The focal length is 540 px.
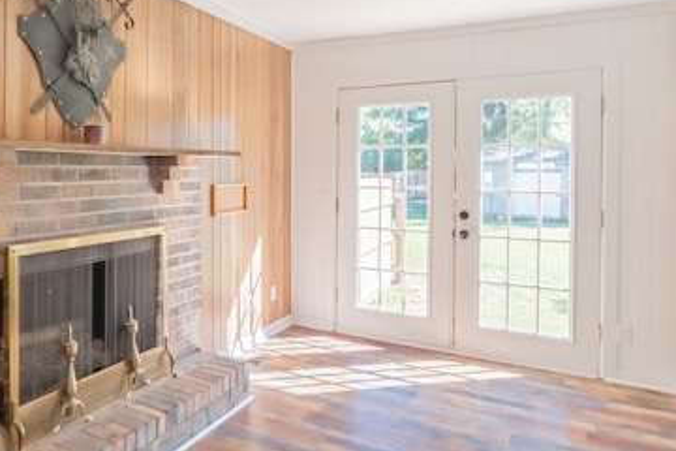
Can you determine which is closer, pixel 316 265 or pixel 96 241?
pixel 96 241

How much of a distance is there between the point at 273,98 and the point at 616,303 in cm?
277

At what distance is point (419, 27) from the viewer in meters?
4.09

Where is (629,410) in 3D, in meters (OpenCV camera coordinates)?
(1.62, 1.03, 3.58)

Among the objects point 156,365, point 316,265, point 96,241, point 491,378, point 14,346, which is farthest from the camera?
point 316,265

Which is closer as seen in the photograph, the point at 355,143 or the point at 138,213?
the point at 138,213

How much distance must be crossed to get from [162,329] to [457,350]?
232 cm

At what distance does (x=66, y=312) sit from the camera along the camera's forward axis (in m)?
2.31

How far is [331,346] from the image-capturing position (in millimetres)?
4336

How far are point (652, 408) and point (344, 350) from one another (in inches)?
73.2

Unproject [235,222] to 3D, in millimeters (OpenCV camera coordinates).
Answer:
(-757, -26, 3886)

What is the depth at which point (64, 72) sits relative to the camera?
2273 mm

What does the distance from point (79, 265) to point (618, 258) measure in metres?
3.34

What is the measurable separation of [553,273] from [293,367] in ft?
6.17

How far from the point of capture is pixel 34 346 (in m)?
2.15

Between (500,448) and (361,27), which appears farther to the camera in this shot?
(361,27)

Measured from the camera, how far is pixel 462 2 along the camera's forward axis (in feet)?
11.5

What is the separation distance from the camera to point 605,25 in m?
3.81

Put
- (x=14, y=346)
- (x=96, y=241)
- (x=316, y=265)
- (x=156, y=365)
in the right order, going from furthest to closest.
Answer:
(x=316, y=265) → (x=156, y=365) → (x=96, y=241) → (x=14, y=346)

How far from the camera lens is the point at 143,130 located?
9.37ft

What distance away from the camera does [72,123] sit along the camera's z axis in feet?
7.72

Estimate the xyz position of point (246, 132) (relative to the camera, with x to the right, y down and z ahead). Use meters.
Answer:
(-0.69, -0.70, 3.97)

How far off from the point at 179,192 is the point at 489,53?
245cm
